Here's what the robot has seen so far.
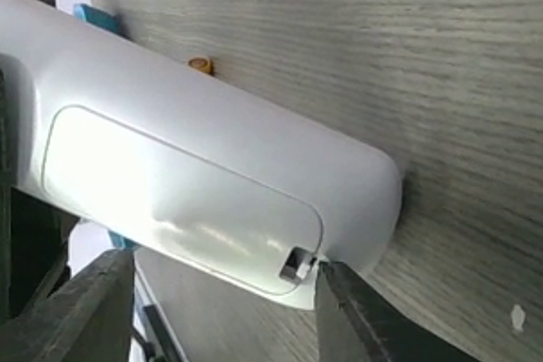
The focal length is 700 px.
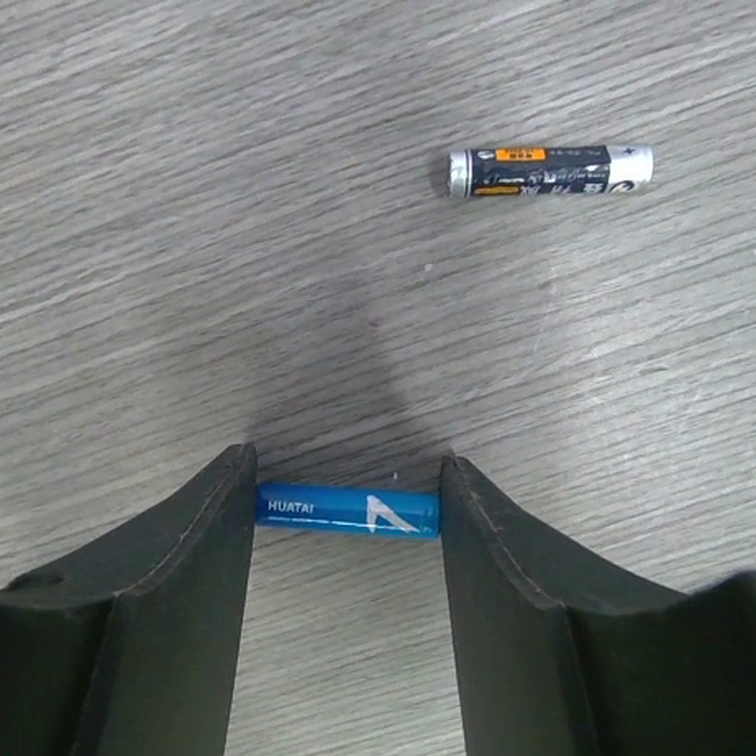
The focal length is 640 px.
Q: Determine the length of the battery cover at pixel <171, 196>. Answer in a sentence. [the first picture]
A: Based on the photo, the length of the battery cover at pixel <171, 196> is estimated at 55 mm.
